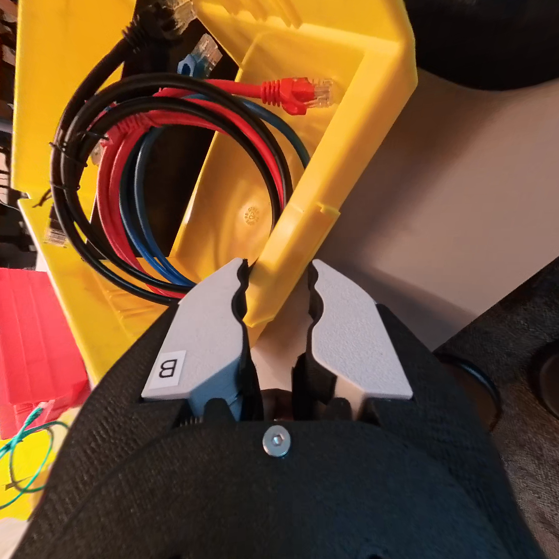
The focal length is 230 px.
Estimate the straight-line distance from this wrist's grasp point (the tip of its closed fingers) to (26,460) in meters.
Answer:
0.893

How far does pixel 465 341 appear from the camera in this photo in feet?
2.260

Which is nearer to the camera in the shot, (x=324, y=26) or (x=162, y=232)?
(x=324, y=26)

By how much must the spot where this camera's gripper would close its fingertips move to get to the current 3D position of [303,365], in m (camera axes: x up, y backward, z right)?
(-0.072, -0.026, 0.018)

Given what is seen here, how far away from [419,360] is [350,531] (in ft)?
0.156

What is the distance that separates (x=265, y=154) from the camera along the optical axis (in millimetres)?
136

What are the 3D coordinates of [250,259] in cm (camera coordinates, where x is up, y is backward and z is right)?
(1.7, -19.1, -2.3)

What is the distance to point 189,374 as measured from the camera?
67mm

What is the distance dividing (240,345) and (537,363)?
2.763 feet

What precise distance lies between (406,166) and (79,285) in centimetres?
23.7

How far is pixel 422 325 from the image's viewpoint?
0.130 meters

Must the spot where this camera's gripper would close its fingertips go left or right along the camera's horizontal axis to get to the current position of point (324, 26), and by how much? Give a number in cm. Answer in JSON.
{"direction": "right", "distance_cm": 1.9}

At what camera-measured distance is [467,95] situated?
11.4cm

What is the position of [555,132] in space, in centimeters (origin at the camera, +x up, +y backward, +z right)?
(6.2, -9.9, 11.6)

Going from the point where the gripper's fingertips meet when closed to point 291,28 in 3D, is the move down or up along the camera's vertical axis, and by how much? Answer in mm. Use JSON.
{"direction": "up", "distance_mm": 105}

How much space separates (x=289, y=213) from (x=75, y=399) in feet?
1.979

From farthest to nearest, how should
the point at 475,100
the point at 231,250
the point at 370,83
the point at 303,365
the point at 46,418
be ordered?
the point at 46,418
the point at 231,250
the point at 303,365
the point at 475,100
the point at 370,83

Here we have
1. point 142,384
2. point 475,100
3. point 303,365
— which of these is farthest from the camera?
point 303,365

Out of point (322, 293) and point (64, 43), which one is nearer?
point (322, 293)

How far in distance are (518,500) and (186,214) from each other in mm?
1078

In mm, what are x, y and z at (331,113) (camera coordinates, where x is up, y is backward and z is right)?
(102, -144, 32)

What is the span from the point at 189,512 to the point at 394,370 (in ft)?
0.189

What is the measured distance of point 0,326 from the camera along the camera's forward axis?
0.410 m

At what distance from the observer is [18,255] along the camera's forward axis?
5.770ft

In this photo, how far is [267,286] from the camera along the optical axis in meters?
0.126

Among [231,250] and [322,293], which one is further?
[231,250]

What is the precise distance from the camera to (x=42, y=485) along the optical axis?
49.9cm
